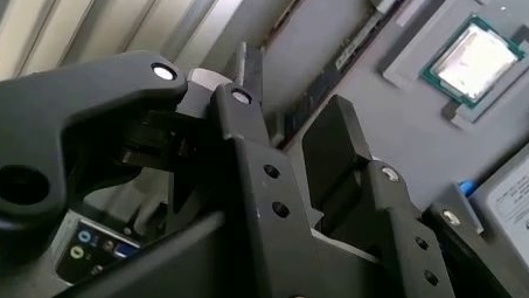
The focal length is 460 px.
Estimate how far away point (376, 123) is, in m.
0.25
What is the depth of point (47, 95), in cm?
7.9
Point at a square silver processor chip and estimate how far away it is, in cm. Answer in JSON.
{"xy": [480, 56], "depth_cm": 22.1}
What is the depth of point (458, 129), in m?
0.25
